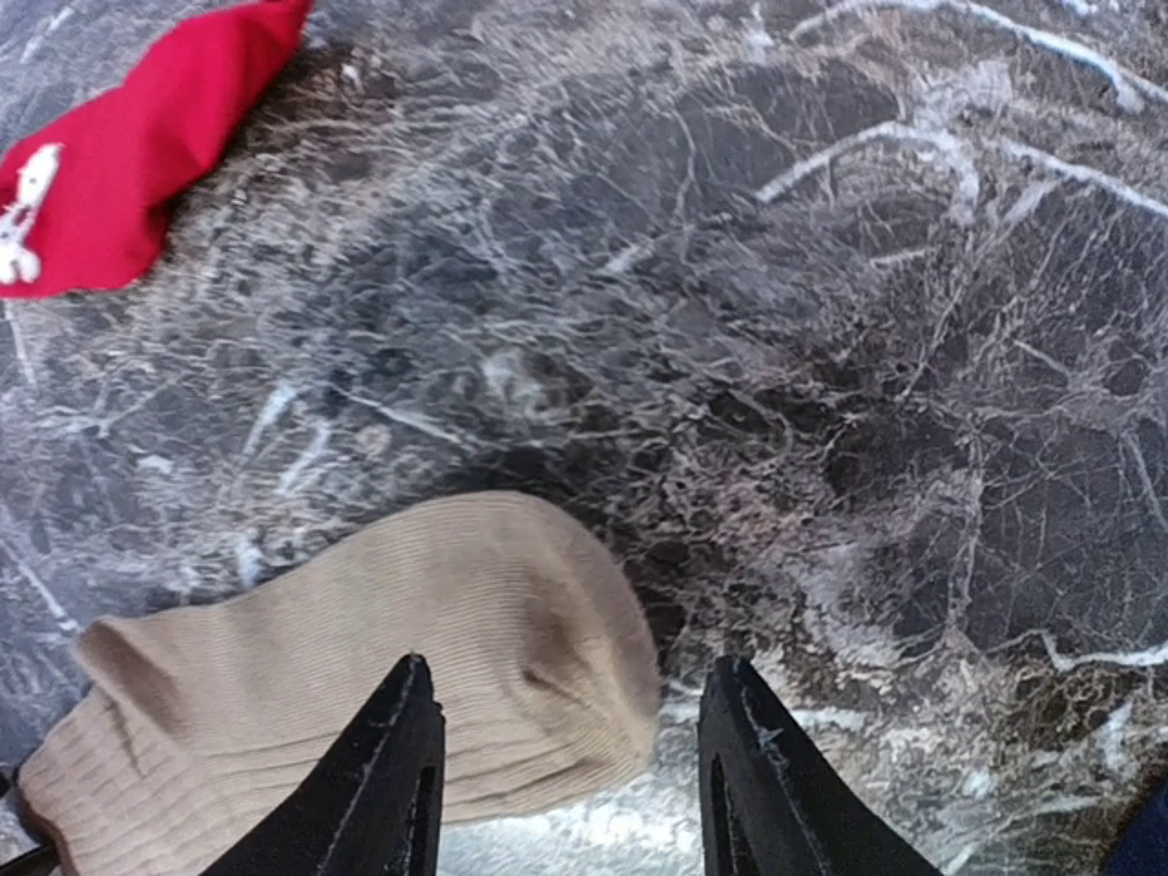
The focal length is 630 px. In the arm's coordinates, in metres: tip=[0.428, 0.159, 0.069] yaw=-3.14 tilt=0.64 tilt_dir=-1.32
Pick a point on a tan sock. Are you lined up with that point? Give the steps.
Tan sock: at (212, 707)
Spot straight below the gripper: (612, 592)
Error right in the image ≈ -0.113 m
Error up in the image ≈ -0.046 m
Image right, in the arm's axes = (cos(yaw), sin(yaw)) = (cos(-3.14), sin(-3.14)) = (-1.000, -0.002)
Image up, in the arm's axes = (-sin(yaw), cos(yaw)) = (0.002, -1.000)
Move = error right * image right + error up * image up = -0.113 * (-1.000, -0.002) + (-0.046) * (0.002, -1.000) = (0.113, 0.046) m
Goal = tip + move = (0.428, 0.159) + (0.113, 0.046) = (0.541, 0.205) m
Distance to move = sqrt(0.113^2 + 0.046^2) = 0.122 m
Lined up (within 0.02 m)? 0.122 >= 0.02, so no
